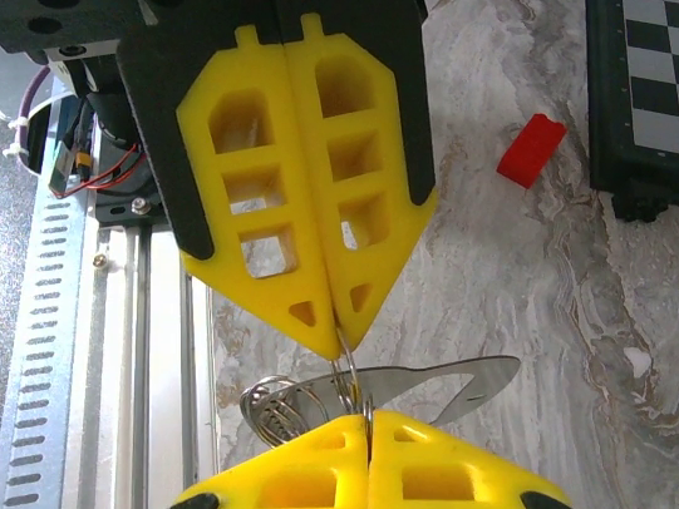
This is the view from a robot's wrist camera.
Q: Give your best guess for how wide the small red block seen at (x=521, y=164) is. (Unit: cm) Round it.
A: 3 cm
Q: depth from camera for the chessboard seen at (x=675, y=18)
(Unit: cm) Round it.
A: 47 cm
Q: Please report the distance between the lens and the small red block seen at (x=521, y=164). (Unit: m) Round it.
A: 0.40 m
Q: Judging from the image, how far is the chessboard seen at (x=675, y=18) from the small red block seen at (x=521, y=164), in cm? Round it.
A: 24 cm
